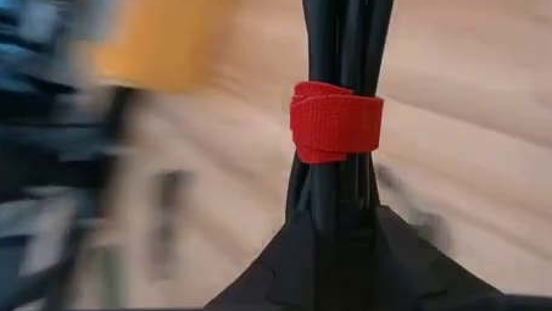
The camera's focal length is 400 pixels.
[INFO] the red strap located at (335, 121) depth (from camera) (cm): 8.9
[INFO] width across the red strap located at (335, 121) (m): 0.021
